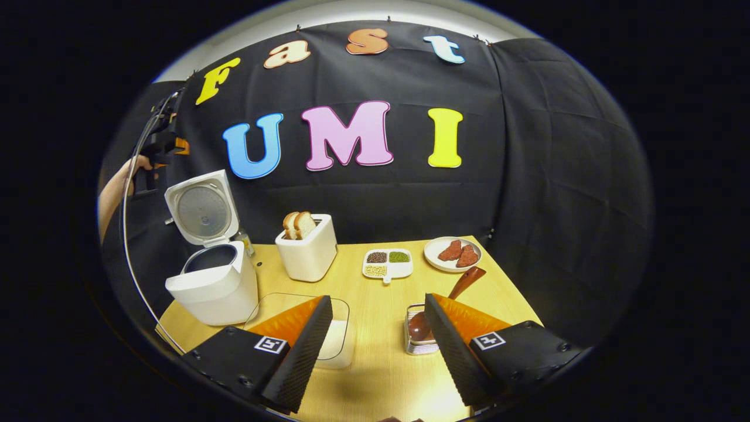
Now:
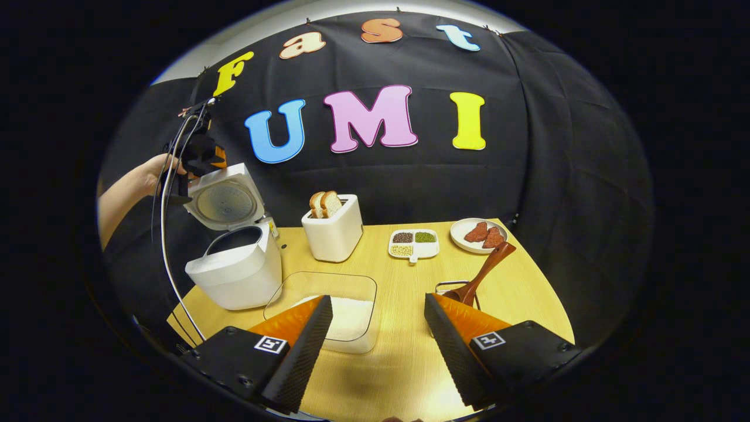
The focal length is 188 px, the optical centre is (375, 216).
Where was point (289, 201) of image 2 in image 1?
[264, 219]
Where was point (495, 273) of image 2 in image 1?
[469, 291]
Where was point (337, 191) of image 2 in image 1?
[311, 211]
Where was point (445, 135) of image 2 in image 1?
[420, 153]
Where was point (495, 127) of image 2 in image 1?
[472, 143]
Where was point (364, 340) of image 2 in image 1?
[341, 357]
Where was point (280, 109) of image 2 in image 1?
[258, 122]
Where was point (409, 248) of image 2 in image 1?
[383, 268]
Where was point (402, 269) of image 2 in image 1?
[376, 289]
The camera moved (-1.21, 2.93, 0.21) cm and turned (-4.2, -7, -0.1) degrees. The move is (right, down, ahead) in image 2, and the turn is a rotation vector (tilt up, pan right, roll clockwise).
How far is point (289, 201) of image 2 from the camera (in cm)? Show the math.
Same point in image 1: (264, 219)
Lens distortion: too large to triangulate
Depth ≈ 81.0 cm
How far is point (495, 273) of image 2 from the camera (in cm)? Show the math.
Same point in image 1: (469, 291)
Lens distortion: too large to triangulate
Depth ≈ 39.2 cm
